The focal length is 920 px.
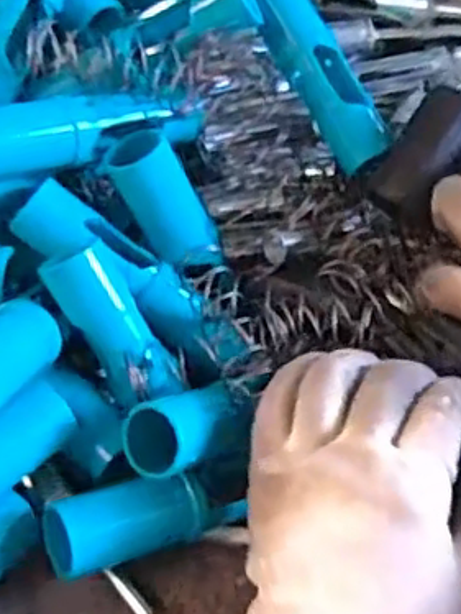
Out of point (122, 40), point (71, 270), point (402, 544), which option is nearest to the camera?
point (402, 544)

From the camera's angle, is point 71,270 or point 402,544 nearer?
point 402,544

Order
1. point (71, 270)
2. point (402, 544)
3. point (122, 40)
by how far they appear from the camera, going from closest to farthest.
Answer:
point (402, 544) < point (71, 270) < point (122, 40)

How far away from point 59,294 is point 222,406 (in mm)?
82

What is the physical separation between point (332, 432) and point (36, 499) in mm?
129

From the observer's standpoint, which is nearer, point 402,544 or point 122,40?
point 402,544

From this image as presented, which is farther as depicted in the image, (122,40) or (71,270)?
(122,40)

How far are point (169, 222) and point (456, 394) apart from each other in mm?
152

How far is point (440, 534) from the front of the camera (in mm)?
324

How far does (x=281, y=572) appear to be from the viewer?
1.073 ft

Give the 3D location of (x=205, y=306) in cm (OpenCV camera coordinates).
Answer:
(-1.0, 0.0, 40.9)

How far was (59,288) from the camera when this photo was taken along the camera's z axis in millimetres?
386

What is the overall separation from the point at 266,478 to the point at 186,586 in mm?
66

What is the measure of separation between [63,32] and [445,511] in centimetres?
29.2

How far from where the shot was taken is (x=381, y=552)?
12.35 inches

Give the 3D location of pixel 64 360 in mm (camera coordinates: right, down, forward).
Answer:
(-71, 23, 405)

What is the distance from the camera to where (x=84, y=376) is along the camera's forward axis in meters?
0.411

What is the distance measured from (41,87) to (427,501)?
265 mm

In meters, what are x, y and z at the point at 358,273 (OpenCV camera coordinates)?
(0.058, -0.015, 0.408)

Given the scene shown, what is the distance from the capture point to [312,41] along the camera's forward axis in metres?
0.446

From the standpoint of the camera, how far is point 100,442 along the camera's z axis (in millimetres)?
393

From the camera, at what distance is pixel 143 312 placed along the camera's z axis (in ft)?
1.359

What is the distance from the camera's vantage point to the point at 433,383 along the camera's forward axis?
35.5 cm
